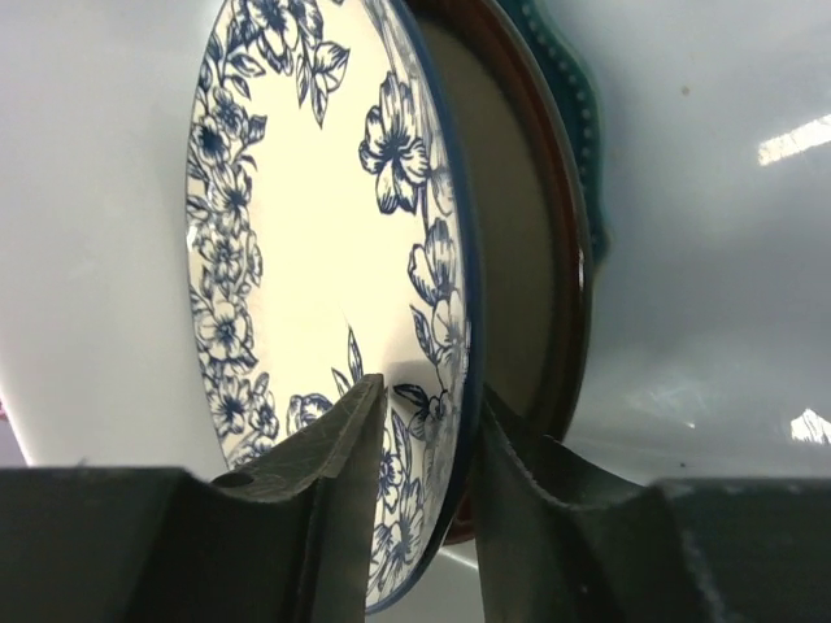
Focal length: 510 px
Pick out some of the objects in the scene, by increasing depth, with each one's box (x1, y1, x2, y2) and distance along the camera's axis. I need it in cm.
brown plate: [408, 0, 592, 440], 12.6 cm
teal plate: [497, 0, 612, 269], 12.9 cm

